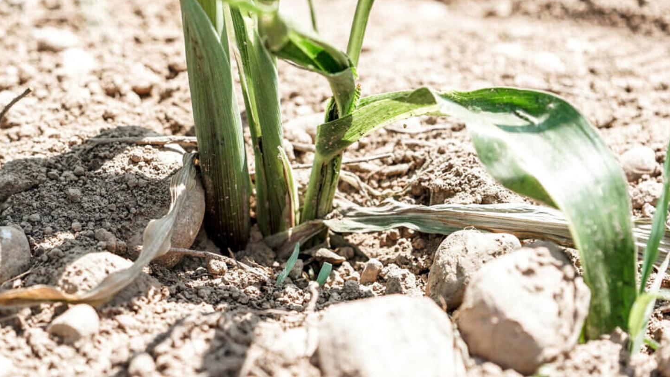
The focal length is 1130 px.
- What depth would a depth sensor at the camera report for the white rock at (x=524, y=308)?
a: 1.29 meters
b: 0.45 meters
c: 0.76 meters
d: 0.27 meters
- b
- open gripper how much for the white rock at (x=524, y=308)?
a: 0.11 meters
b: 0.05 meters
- b
